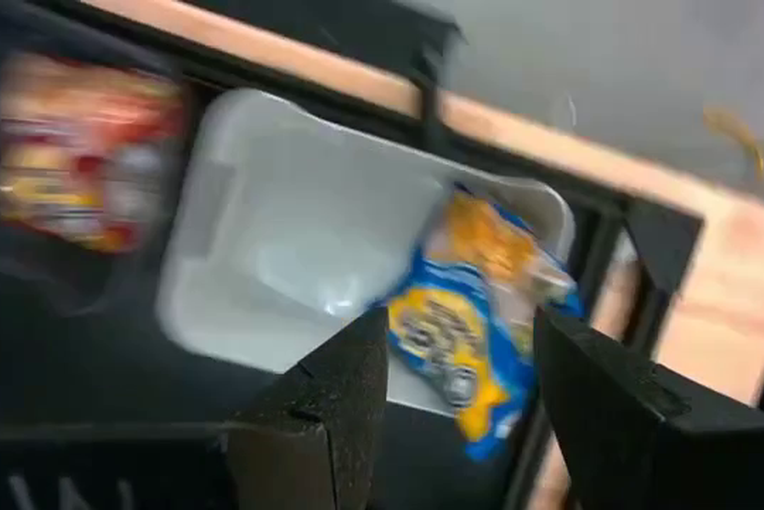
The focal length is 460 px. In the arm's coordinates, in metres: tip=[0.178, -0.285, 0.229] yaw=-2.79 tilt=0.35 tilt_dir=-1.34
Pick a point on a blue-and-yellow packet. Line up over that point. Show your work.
Blue-and-yellow packet: pixel (474, 284)
Where the gripper would land: (434, 277)
Gap right in the image ≈ 0.023 m
Gap up in the image ≈ -0.003 m
Image right, in the arm's axes = (cos(yaw), sin(yaw)) = (cos(-2.79), sin(-2.79)) = (-0.939, -0.344)
Image up, in the arm's axes = (-sin(yaw), cos(yaw)) = (0.344, -0.939)
Move = gap right × image right + gap up × image up = 0.023 × (-0.939, -0.344) + (-0.003) × (0.344, -0.939) = (-0.023, -0.005) m
Goal = tip + move = (0.178, -0.285) + (-0.023, -0.005) = (0.155, -0.290) m
Distance to move = √((-0.023)² + (-0.005)²) = 0.024 m
Lined up to begin with (within 0.02 m)? 0.024 ≥ 0.02, so no
